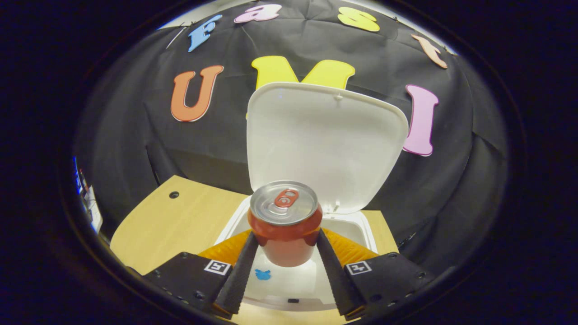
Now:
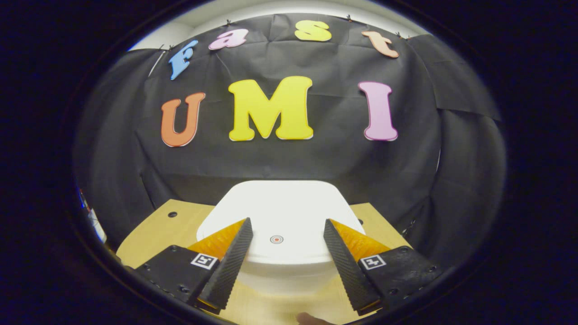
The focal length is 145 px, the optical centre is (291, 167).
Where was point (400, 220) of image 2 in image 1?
[402, 232]
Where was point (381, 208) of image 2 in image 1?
[389, 219]
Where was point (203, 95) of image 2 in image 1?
[221, 68]
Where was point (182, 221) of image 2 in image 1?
[184, 203]
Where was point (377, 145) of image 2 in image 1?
[409, 157]
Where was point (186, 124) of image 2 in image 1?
[198, 98]
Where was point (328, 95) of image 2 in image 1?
[370, 90]
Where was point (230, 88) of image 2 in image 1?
[254, 63]
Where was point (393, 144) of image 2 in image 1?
[423, 160]
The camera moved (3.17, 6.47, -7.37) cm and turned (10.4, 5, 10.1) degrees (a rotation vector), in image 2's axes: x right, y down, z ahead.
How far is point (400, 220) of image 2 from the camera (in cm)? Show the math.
Same point in image 1: (402, 232)
Lens distortion: too large to triangulate
Depth by eye ≈ 61.1 cm
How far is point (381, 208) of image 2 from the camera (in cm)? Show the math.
Same point in image 1: (389, 219)
Lens distortion: too large to triangulate
Depth by eye ≈ 62.4 cm
